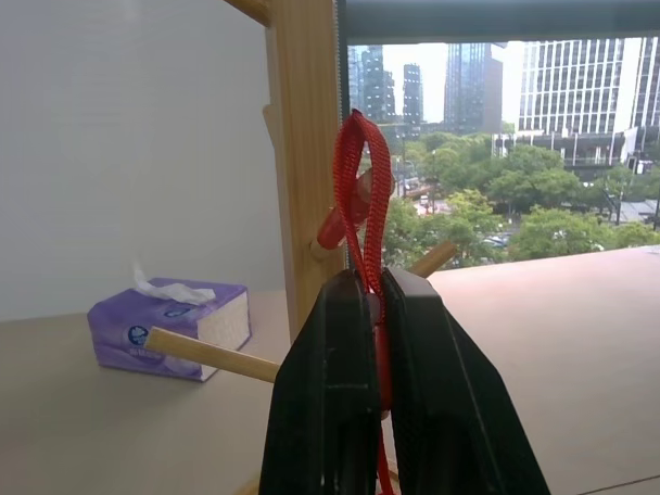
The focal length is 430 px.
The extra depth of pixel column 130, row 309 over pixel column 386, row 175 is 304 millimetres.
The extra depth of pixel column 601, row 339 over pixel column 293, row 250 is 254 millimetres.
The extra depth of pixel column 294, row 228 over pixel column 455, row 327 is 89 millimetres.
